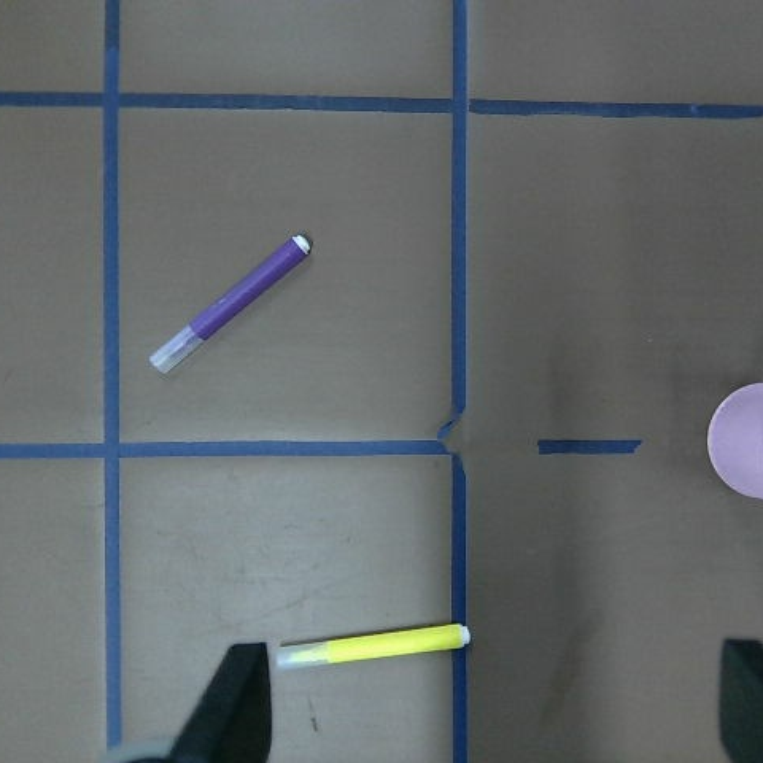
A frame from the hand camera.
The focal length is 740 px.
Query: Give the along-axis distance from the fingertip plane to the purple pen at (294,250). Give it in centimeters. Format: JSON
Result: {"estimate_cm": 35.5}
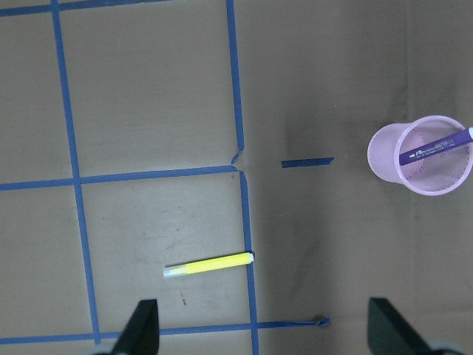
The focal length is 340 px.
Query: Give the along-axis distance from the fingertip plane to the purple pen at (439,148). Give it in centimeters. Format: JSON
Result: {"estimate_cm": 24.4}
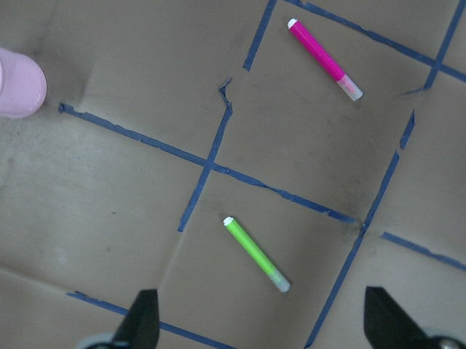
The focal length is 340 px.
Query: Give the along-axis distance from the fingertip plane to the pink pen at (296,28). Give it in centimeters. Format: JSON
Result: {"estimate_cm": 29.0}
